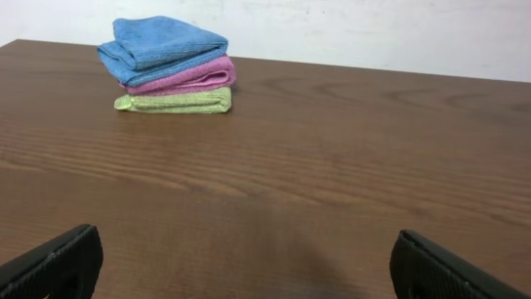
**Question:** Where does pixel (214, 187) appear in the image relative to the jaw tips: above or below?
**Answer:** above

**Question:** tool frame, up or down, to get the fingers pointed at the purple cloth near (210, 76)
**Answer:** down

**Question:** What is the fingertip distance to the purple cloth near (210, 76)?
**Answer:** 37.3 centimetres

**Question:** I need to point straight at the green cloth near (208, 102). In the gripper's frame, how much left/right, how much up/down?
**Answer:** left 4.9 centimetres, down 8.2 centimetres

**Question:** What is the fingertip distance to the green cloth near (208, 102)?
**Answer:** 34.8 centimetres

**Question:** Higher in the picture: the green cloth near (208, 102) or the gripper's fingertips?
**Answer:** the green cloth near (208, 102)

